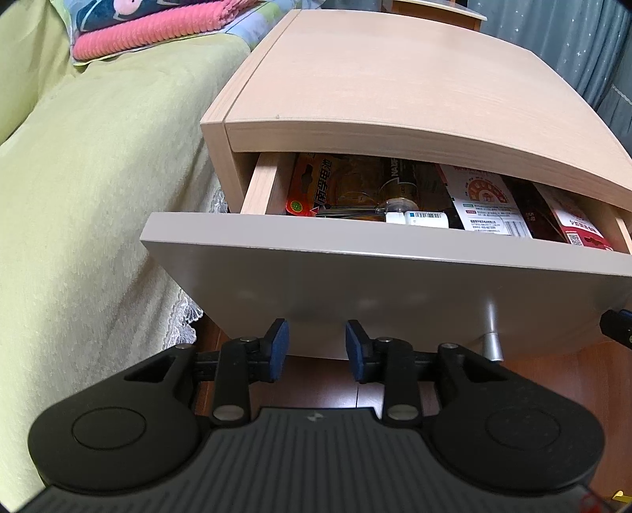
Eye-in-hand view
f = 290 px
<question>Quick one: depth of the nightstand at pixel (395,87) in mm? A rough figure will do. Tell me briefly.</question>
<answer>Estimated at 185 mm.</answer>
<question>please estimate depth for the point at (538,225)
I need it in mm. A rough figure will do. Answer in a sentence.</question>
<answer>The depth is 193 mm.</answer>
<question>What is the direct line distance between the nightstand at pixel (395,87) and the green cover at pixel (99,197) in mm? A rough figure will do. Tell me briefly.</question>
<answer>roughly 312 mm</answer>
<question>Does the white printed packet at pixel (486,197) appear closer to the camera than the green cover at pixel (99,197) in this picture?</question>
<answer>Yep.</answer>
